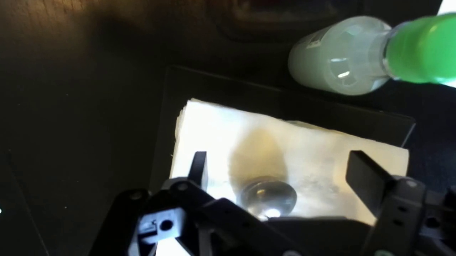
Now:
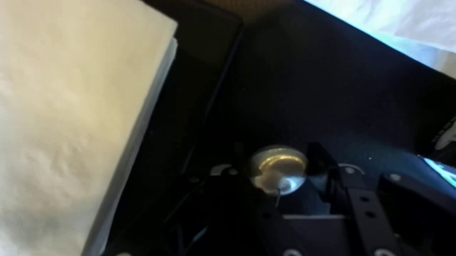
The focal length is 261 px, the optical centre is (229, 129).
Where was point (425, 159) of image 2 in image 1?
out of view
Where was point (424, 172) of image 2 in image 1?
out of view
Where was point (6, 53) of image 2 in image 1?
[336, 181]
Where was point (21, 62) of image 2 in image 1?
[343, 184]
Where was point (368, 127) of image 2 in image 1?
out of view
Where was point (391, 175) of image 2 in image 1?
on the gripper
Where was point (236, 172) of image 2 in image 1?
on the gripper
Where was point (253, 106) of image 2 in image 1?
hidden
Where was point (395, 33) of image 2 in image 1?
out of view
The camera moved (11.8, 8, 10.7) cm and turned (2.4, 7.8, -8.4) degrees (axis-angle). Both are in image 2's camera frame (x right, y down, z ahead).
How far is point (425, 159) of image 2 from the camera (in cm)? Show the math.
Match in image 1: out of view, so can't triangulate
Depth ≈ 20.8 cm
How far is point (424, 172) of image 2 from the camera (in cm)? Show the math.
Match in image 1: out of view, so can't triangulate
Depth ≈ 21.8 cm
